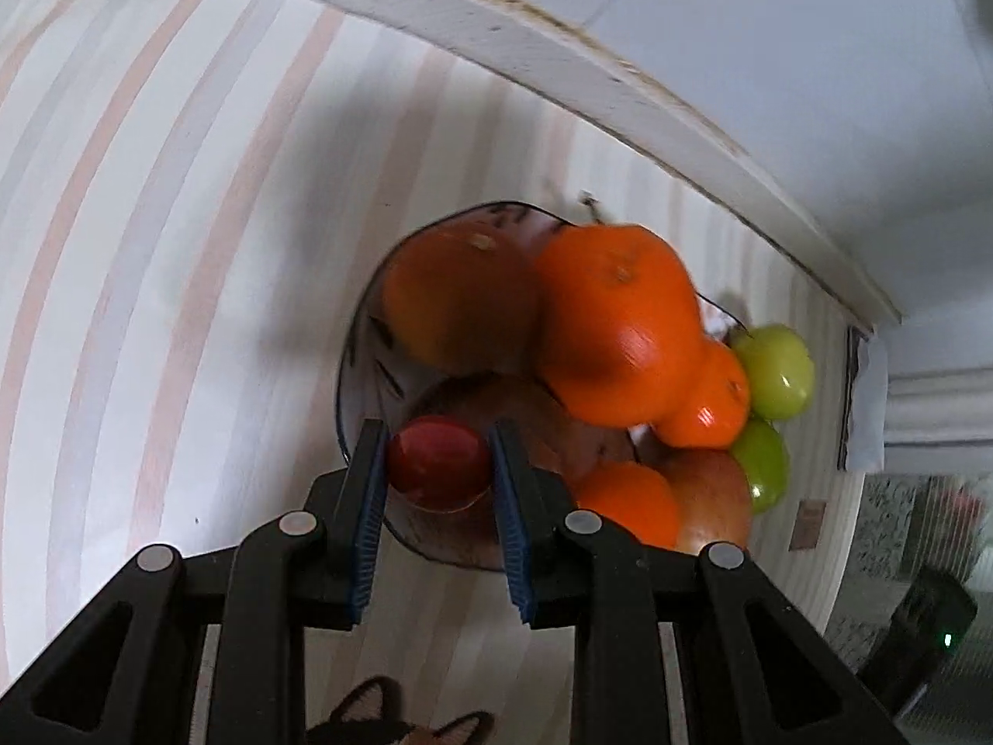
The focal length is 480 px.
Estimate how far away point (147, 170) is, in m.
0.175
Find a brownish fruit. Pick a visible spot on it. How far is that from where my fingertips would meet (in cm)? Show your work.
Where the fingertips would meet: at (434, 432), depth: about 13.1 cm
Brownish fruit: at (459, 294), depth: about 14.7 cm
Forward = object depth - fingertip depth = 14.7 - 13.1 = 1.6 cm
Right of the fingertips: about 0.8 cm
Down from the fingertips: about -3.9 cm
Distance = sqrt(forward^2 + right^2 + down^2) = sqrt(1.6^2 + 0.8^2 + (-3.9)^2) = 4.3 cm
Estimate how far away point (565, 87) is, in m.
0.241
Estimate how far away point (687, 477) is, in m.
0.188
